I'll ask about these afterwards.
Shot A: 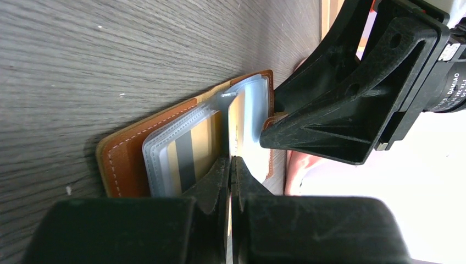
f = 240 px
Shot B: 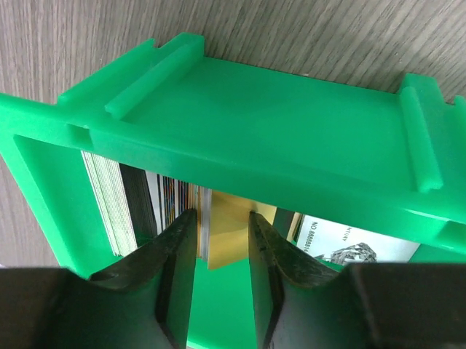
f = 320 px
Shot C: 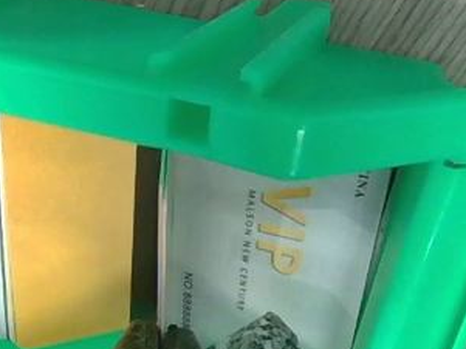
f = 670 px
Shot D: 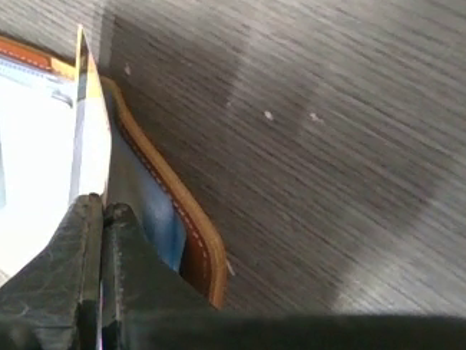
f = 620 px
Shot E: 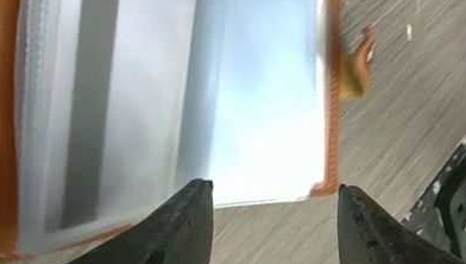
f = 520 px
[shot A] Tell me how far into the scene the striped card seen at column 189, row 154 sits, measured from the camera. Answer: approximately 116 mm
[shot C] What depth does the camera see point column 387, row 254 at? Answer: approximately 156 mm
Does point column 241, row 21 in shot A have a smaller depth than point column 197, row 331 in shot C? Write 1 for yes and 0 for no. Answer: 1
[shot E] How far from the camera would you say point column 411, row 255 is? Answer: approximately 87 mm
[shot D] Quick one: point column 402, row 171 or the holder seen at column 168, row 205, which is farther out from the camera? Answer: the holder seen at column 168, row 205
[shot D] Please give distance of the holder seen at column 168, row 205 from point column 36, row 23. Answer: approximately 72 mm
